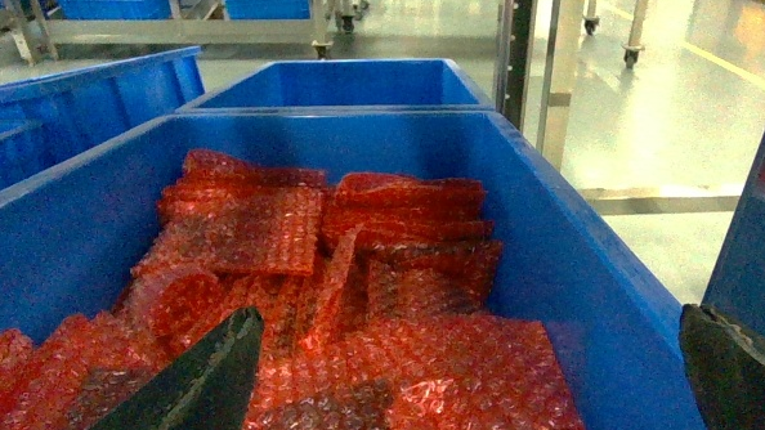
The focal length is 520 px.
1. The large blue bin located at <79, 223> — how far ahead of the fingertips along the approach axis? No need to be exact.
9 inches
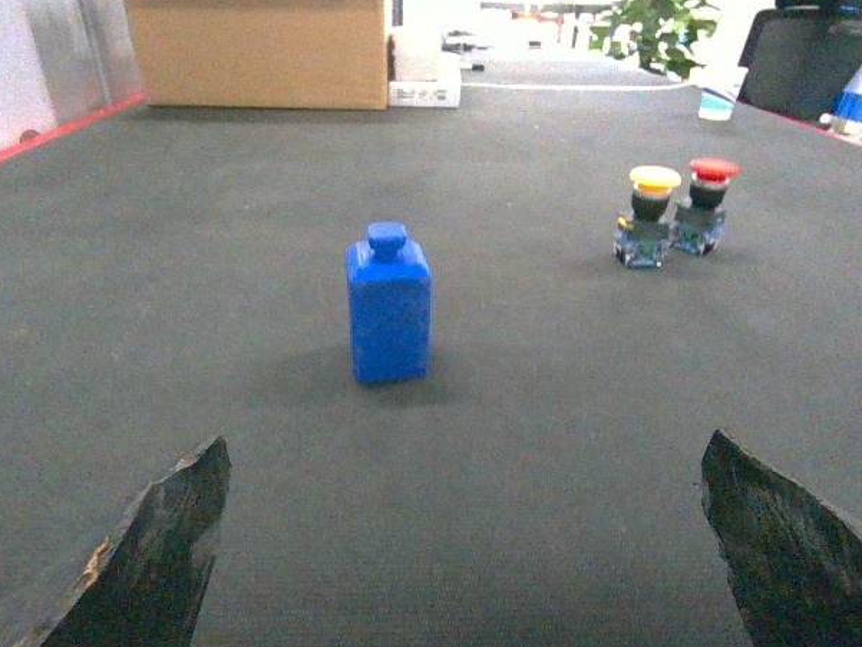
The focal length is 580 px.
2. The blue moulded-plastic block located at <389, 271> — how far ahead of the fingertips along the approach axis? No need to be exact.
9 inches
